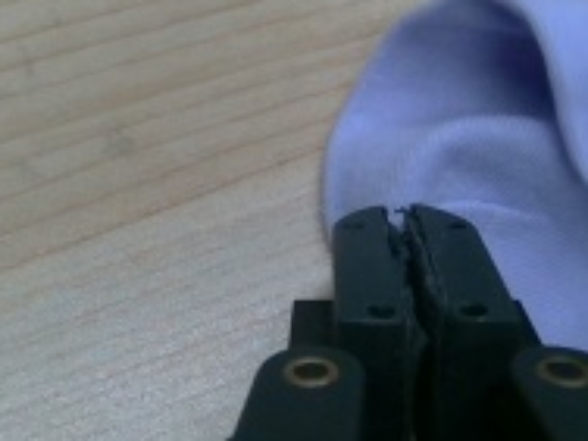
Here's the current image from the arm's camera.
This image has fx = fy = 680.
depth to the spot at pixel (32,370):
109mm
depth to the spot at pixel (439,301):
77mm
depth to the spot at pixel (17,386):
108mm
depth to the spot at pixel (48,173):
123mm
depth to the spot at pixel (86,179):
123mm
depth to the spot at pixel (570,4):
97mm
